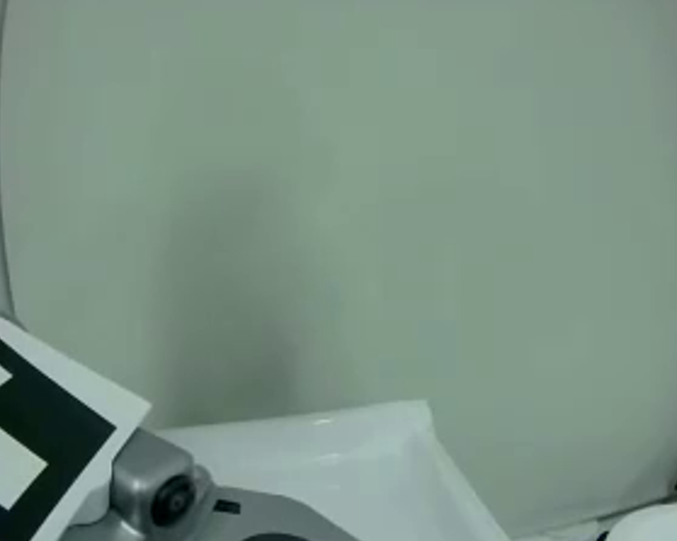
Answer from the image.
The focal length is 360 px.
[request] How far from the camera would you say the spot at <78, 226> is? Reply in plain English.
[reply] Roughly 0.589m from the viewpoint.
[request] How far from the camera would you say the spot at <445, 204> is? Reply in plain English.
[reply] Roughly 0.612m from the viewpoint.
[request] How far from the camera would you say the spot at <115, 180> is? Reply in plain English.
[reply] Roughly 0.595m from the viewpoint.
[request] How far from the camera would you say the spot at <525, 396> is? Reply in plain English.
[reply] Roughly 0.609m from the viewpoint.
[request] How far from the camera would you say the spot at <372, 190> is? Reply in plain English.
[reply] Roughly 0.609m from the viewpoint.
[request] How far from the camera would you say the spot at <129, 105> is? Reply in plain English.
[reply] Roughly 0.603m from the viewpoint.
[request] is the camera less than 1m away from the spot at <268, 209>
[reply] Yes
